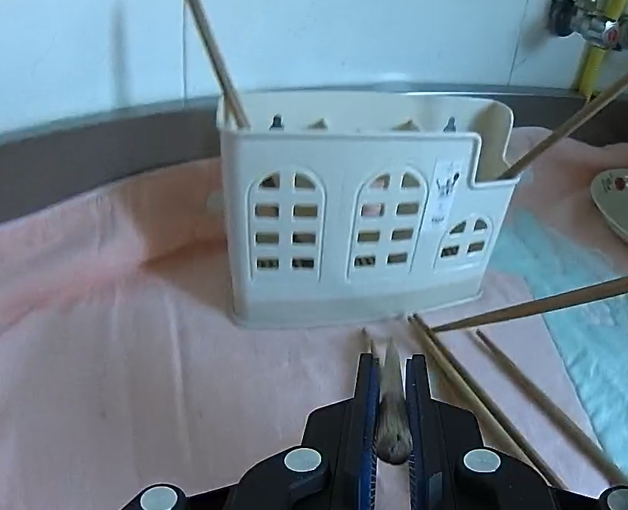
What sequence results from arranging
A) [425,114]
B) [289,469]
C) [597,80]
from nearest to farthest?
1. [289,469]
2. [425,114]
3. [597,80]

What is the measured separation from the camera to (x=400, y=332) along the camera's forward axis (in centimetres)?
31.8

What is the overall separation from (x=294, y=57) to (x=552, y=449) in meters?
0.347

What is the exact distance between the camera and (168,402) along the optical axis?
0.866 feet

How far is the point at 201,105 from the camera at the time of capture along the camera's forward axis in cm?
34.2

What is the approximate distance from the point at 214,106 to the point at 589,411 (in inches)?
13.82

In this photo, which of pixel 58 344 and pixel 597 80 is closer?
pixel 58 344

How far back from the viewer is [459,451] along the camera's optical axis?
7.8 cm

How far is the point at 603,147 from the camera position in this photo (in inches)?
19.40

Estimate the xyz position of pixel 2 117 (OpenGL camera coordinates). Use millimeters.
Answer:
(-251, 104, -295)

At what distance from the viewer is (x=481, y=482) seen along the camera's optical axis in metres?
0.066

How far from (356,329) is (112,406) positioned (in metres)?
0.172

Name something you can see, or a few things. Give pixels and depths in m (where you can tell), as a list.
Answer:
- wooden chopstick [393, 432]
- white plastic utensil holder [365, 239]: 0.285 m

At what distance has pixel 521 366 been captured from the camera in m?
0.294

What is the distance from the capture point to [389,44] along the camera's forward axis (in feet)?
1.244

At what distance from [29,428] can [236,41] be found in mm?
310

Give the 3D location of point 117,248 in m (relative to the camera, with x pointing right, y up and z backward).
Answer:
(-0.150, 0.005, -0.331)

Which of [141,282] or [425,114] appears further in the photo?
[141,282]
